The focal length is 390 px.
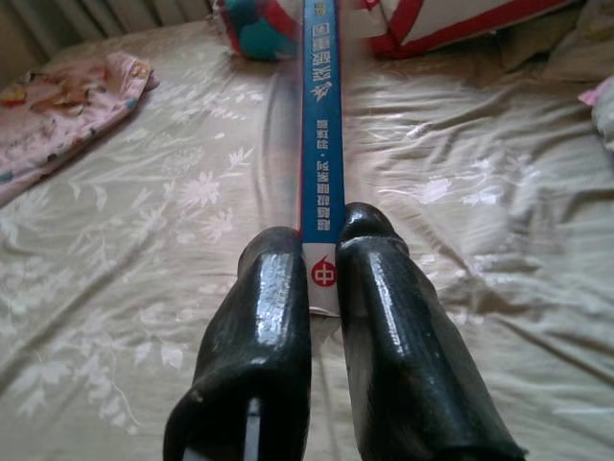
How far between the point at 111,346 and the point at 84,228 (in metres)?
0.275

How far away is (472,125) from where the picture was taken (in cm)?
64.4

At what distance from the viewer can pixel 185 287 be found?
0.528 m

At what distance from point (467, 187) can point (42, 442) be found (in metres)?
0.608

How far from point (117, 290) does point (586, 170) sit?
0.680 m

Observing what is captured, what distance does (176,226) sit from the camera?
62.7 centimetres

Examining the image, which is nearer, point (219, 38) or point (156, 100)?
point (156, 100)

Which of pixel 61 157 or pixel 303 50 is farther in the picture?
pixel 61 157

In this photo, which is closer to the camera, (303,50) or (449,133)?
(303,50)

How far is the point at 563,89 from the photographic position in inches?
25.53

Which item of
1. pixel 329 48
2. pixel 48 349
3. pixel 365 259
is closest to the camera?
pixel 365 259

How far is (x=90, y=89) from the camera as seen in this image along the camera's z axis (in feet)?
3.425

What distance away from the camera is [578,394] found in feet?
1.118

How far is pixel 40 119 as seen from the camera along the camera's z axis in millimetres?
982

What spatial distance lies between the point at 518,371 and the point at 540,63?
1.979ft

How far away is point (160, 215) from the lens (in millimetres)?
653

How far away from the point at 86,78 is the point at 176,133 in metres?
0.487

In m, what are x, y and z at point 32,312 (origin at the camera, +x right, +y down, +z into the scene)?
(-0.386, 0.122, 0.554)

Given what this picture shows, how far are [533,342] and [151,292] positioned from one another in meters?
0.469

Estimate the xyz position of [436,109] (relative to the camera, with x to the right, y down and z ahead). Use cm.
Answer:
(24.5, -21.3, 69.2)

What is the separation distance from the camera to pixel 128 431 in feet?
1.331

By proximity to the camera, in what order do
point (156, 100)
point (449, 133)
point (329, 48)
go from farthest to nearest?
1. point (156, 100)
2. point (449, 133)
3. point (329, 48)

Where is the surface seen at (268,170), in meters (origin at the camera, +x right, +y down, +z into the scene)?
(-0.059, -0.100, 0.676)
